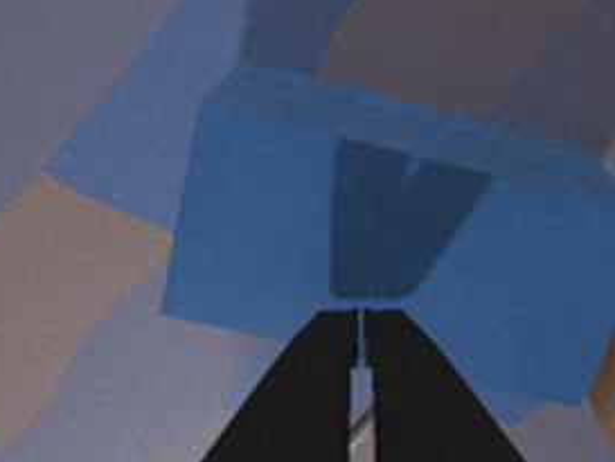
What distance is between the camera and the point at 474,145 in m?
0.17

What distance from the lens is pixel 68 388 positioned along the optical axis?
25.0cm

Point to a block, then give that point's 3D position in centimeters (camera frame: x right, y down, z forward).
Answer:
(404, 228), at (2.3, -0.1, 15.3)

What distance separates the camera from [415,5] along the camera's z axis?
0.19 m

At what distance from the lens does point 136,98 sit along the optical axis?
206 millimetres

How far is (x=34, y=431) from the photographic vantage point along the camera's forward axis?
0.848 ft
